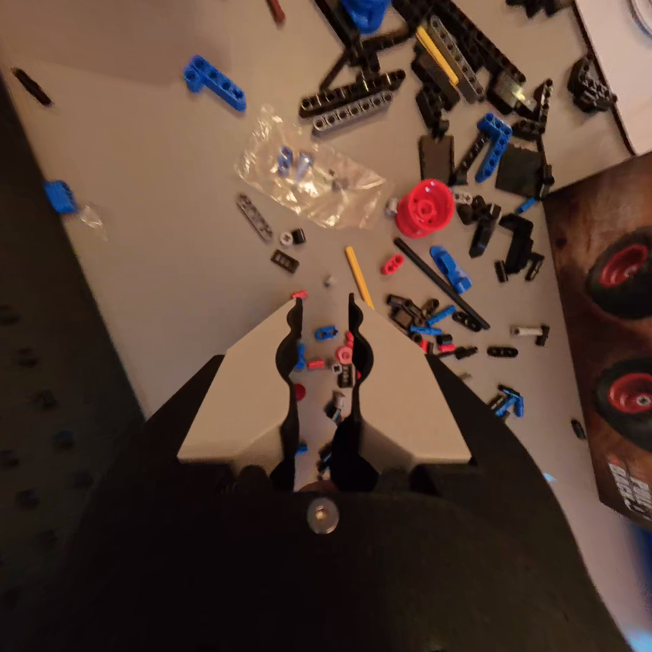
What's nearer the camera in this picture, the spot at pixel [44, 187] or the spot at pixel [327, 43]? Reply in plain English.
The spot at pixel [44, 187], it seems.
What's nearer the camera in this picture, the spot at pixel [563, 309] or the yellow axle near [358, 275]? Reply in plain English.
The yellow axle near [358, 275], it seems.
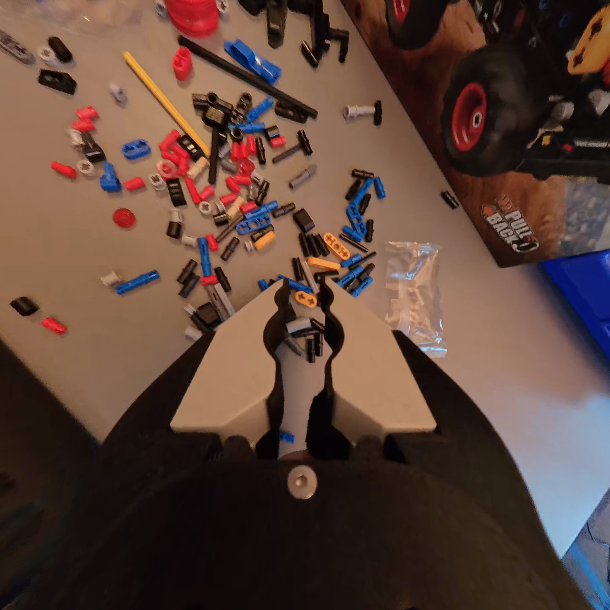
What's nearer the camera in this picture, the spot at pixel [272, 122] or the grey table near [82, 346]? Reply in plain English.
The grey table near [82, 346], it seems.
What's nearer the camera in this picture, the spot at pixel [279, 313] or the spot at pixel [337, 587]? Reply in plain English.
The spot at pixel [337, 587], it seems.
